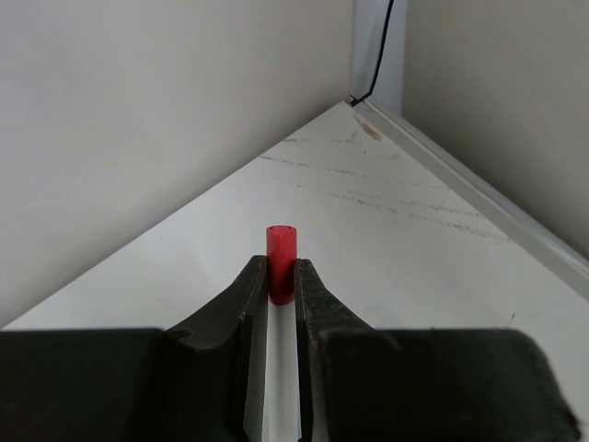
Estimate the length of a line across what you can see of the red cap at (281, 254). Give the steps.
Real size ≈ 3.0 cm
Endpoints: (281, 225), (283, 304)
Size in the image = √((283 - 281)² + (304 - 225)²) = 79 px
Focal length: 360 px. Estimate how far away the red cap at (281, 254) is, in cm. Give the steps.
Distance from the camera = focal length · real size / size in the image = 360 · 3.0 / 79 = 13.7 cm
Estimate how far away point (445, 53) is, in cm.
40.0
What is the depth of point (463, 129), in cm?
43.9
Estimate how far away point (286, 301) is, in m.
0.138
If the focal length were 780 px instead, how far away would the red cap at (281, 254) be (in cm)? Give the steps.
Distance from the camera = focal length · real size / size in the image = 780 · 3.0 / 79 = 29.6 cm
